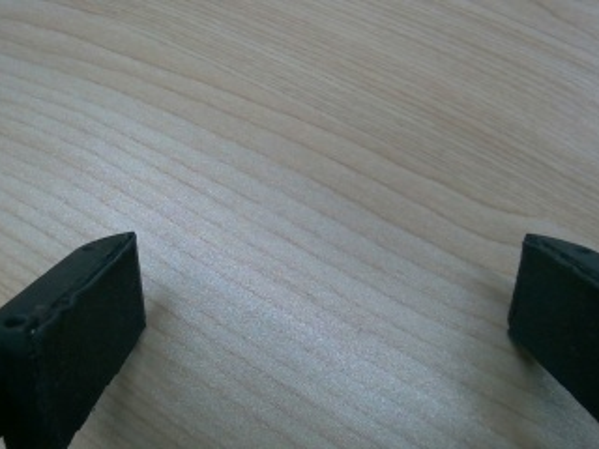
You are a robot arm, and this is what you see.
I want to know how far pixel (83, 315) is from the camera.
A. 0.153 metres B. 0.098 metres C. 0.063 metres D. 0.238 metres
C
I need to know: is pixel (461, 152) over 0.081 metres from the camera?
A. Yes B. No
A
I want to know how far pixel (566, 425) is from the camera.
A. 0.048 metres B. 0.090 metres
B
Which sits in front relative to the camera, pixel (208, 68) or pixel (143, 188)?
A. pixel (143, 188) B. pixel (208, 68)
A
Distance to pixel (573, 42) exceeds distance to pixel (2, 148) by how much?
A. 0.080 metres B. 0.043 metres C. 0.148 metres D. 0.024 metres
D
